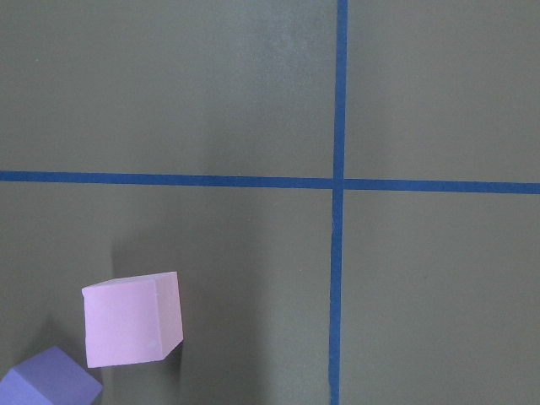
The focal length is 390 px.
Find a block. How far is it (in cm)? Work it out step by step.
Location: (132, 312)
Endpoints: (85, 324), (180, 314)
Size in pixels = sqrt((180 - 85)^2 + (324 - 314)^2) = 96 px
Real size ≈ 8.0 cm
Depth = focal length * real size / size in pixels = 390 * 8.0 / 96 = 32.5 cm
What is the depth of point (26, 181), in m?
0.378
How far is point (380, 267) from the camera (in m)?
0.361
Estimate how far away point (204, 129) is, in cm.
37.4
